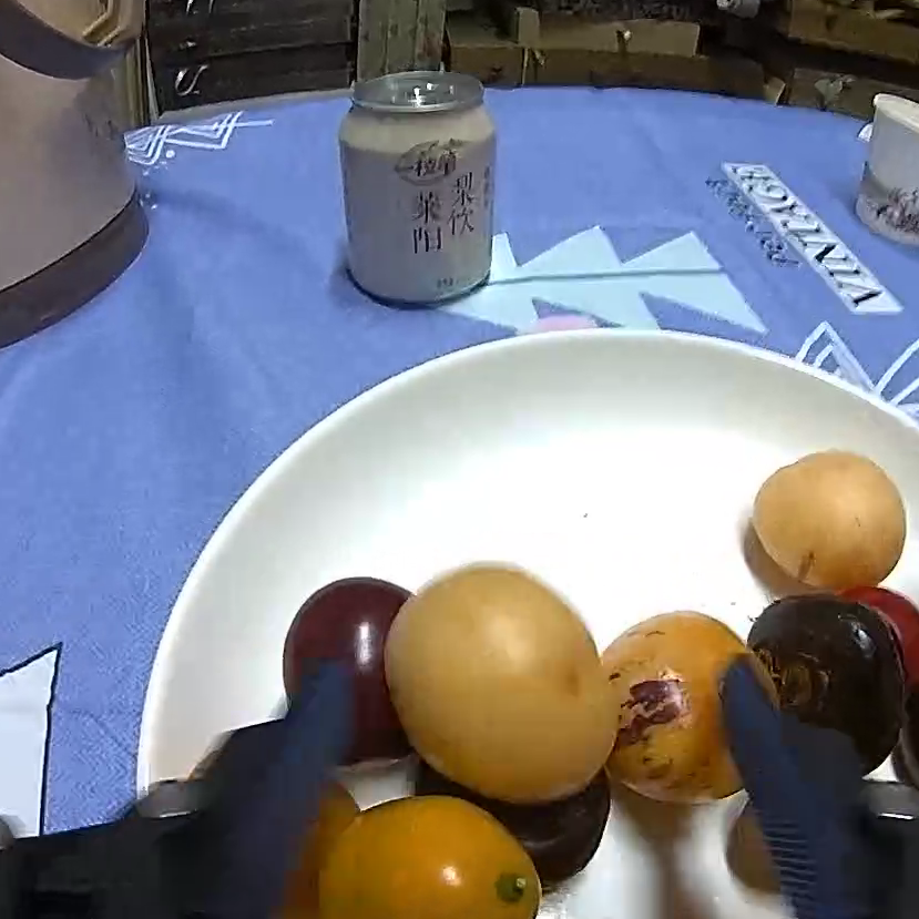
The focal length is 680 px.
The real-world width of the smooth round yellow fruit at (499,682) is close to 37 millimetres.
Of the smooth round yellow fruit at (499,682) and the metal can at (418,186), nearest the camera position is the smooth round yellow fruit.
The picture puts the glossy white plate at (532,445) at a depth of 210 millimetres.
